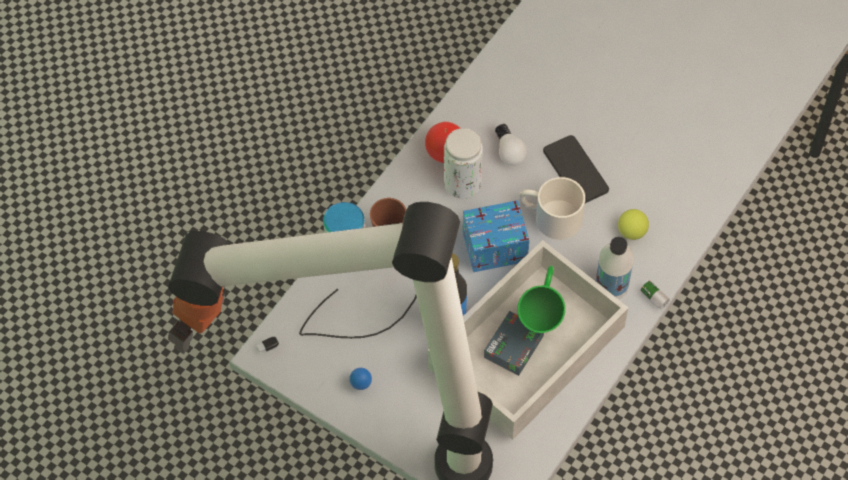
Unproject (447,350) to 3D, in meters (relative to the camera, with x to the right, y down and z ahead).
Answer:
(0.035, 0.163, 2.670)

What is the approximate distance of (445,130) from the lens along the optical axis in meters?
3.354

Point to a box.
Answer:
[495,236]

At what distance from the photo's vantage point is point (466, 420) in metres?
2.878

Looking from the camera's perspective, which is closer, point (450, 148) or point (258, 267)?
point (258, 267)

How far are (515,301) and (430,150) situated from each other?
0.336m

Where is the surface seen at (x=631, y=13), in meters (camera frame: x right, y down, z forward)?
(0.411, -0.448, 3.582)

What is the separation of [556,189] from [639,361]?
37.03 inches

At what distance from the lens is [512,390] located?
10.408 ft

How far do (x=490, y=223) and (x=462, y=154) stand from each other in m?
0.134

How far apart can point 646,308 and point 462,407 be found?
55.6cm

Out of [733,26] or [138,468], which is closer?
[733,26]

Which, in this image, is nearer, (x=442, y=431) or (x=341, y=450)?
(x=442, y=431)

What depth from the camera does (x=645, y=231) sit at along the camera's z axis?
10.805 feet

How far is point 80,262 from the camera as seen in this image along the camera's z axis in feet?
14.102

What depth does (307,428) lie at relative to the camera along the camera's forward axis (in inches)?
160.62

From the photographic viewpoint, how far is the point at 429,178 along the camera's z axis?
3395 mm

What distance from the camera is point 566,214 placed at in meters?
3.348
